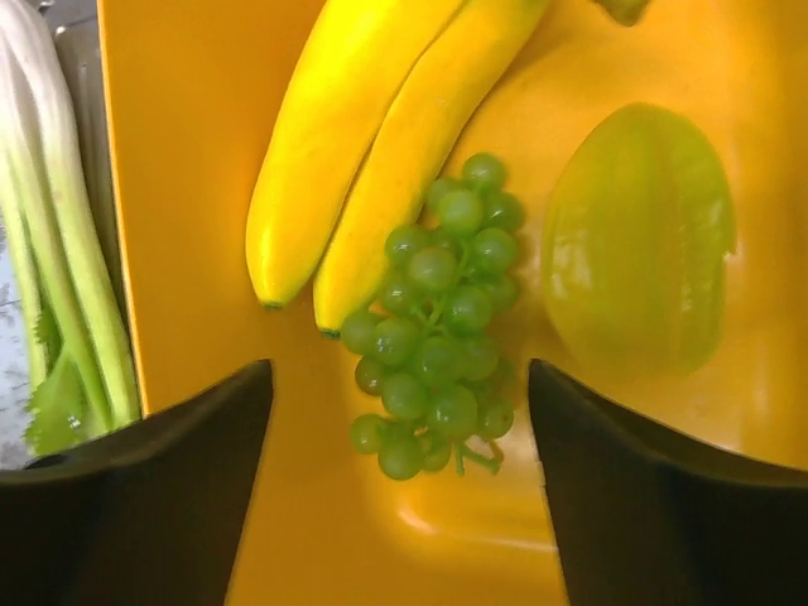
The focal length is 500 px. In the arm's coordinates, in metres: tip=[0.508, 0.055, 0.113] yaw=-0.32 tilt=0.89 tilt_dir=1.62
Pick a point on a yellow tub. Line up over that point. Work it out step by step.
Yellow tub: pixel (197, 68)
Spot straight below the gripper: (442, 354)
Offset right in the picture ≈ -0.079 m
Offset up in the picture ≈ 0.102 m
Picture right, in the arm's axes = (cos(yaw), sin(yaw)) = (cos(-0.32), sin(-0.32)) = (0.949, -0.315)
Picture up, in the arm's axes = (-sin(yaw), cos(yaw)) = (0.315, 0.949)
Move = offset right · picture right + offset up · picture up = -0.079 · (0.949, -0.315) + 0.102 · (0.315, 0.949) = (-0.043, 0.122) m
Goal = tip + move = (0.508, 0.055) + (-0.043, 0.122) = (0.465, 0.177) m
Length of the move = √((-0.043)² + 0.122²) = 0.129 m
Lined up already (within 0.02 m)? 0.129 ≥ 0.02, so no
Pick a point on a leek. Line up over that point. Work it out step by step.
Leek: pixel (85, 398)
Spot straight below the gripper: (442, 354)
Offset right in the picture ≈ -0.262 m
Offset up in the picture ≈ -0.052 m
Picture right, in the arm's axes = (cos(yaw), sin(yaw)) = (cos(-0.32), sin(-0.32)) = (0.949, -0.315)
Picture up, in the arm's axes = (-sin(yaw), cos(yaw)) = (0.315, 0.949)
Move = offset right · picture right + offset up · picture up = -0.262 · (0.949, -0.315) + (-0.052) · (0.315, 0.949) = (-0.265, 0.033) m
Goal = tip + move = (0.508, 0.055) + (-0.265, 0.033) = (0.243, 0.088) m
Length of the move = √((-0.265)² + 0.033²) = 0.267 m
Lined up already (within 0.02 m)? 0.267 ≥ 0.02, so no
